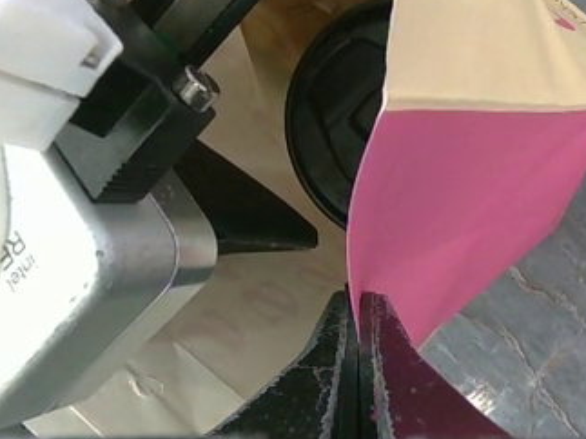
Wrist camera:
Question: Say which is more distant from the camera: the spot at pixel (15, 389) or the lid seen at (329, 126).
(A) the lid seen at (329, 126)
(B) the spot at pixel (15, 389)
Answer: (A)

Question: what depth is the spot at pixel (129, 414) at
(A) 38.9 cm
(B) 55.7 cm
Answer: (A)

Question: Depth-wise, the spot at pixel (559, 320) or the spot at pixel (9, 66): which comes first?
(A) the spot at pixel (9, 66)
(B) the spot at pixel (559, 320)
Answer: (A)

